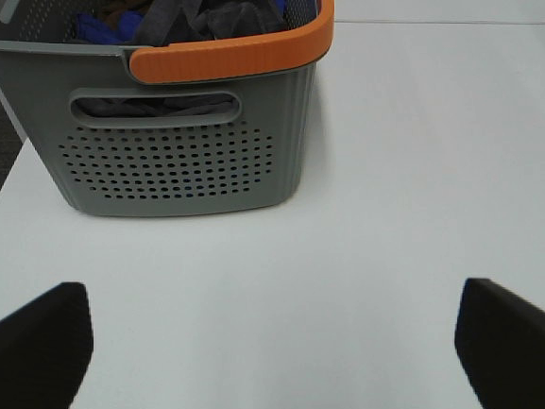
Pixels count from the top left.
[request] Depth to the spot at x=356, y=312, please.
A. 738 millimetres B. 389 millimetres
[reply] B
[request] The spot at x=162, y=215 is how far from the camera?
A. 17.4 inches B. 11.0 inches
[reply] A
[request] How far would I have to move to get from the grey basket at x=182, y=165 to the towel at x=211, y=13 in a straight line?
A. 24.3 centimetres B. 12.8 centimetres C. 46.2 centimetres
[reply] A
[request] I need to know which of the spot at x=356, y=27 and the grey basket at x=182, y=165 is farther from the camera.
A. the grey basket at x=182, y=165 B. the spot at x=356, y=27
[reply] B
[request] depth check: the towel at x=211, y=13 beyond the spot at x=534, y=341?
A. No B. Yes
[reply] B
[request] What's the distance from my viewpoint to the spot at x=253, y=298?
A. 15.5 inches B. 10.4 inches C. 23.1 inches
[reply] A
